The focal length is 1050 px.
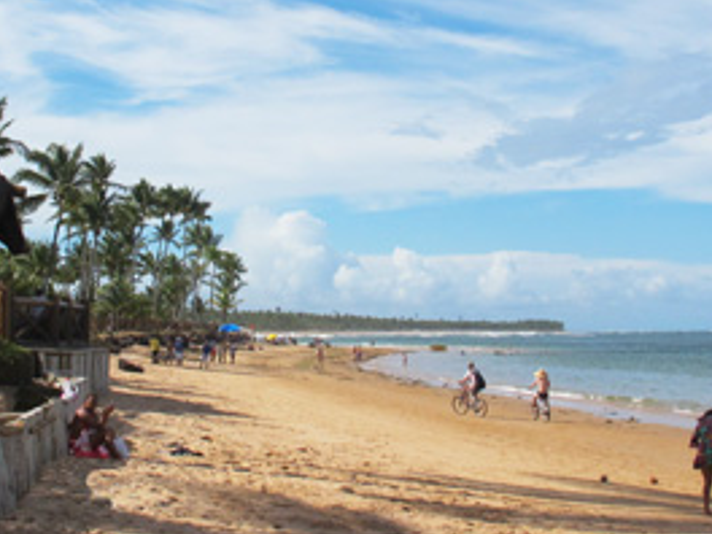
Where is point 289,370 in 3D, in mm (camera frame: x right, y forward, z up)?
(-2927, 46006, -4575)

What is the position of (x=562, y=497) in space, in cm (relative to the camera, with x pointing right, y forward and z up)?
(239, 1233, -269)

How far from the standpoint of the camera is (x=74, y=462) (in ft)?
34.9

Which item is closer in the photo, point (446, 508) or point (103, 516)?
point (103, 516)

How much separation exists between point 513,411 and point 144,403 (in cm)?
1184

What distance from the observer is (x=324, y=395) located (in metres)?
30.1

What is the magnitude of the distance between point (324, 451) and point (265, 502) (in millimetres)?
5050

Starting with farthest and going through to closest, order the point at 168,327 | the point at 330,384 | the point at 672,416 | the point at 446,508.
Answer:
the point at 168,327
the point at 330,384
the point at 672,416
the point at 446,508

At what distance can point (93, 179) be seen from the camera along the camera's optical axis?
56.1 meters

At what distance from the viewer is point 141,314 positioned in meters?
74.6

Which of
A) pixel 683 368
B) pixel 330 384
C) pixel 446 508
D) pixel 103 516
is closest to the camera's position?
pixel 103 516

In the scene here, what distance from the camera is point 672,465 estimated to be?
1717 centimetres

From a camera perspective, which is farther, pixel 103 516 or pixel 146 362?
pixel 146 362

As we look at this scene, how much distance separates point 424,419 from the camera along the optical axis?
929 inches

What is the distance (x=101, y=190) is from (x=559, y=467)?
4525 centimetres

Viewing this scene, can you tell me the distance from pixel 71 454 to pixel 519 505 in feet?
15.9

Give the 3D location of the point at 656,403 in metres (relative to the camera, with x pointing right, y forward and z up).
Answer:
(9.39, 33.32, -4.27)

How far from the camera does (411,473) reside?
1326 centimetres

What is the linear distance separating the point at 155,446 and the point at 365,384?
1015 inches

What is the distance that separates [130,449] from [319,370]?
35.9 meters

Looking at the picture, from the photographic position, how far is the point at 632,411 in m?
30.2

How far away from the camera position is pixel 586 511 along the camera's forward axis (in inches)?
448

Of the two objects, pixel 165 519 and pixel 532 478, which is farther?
pixel 532 478
